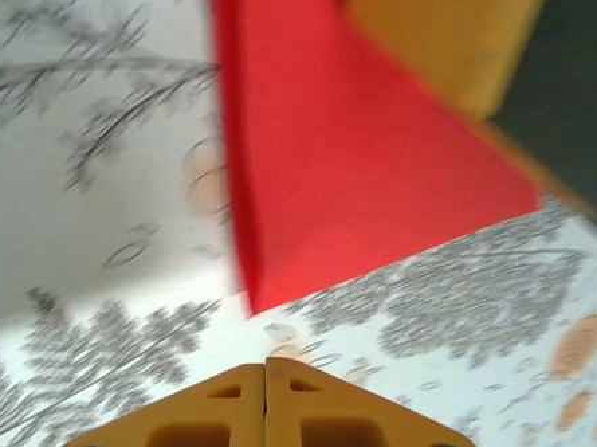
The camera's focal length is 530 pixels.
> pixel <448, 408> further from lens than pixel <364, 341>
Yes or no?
Yes.
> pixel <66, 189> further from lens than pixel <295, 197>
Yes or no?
No.
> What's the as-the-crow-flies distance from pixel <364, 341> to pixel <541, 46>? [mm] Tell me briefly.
About 97 millimeters, straight-line.
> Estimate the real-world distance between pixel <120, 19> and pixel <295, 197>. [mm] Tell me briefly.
Close to 53 millimeters.
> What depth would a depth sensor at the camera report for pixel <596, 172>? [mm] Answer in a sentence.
It's roughly 84 millimeters from the lens.
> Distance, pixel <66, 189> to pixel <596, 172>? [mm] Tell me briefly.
Roughly 89 millimeters.
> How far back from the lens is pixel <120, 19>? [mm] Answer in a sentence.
I'd estimate 88 millimeters.
